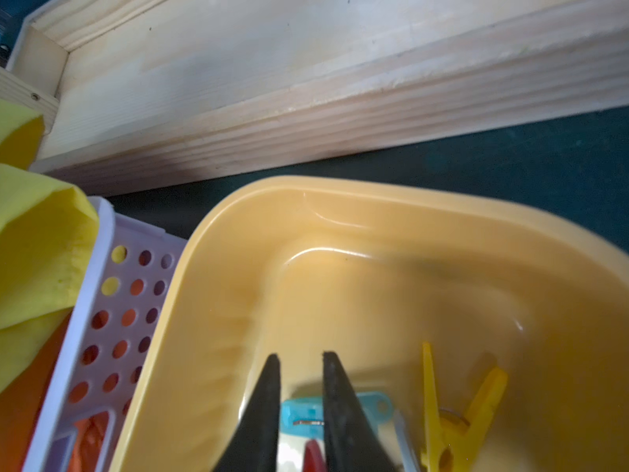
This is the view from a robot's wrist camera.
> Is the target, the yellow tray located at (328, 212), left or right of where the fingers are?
right
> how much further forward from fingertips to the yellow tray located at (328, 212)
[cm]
approx. 5.1 centimeters
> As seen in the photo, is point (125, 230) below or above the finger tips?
above
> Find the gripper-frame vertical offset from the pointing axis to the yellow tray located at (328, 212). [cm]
up: 3.6 centimeters
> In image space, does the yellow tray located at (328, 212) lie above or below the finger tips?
above
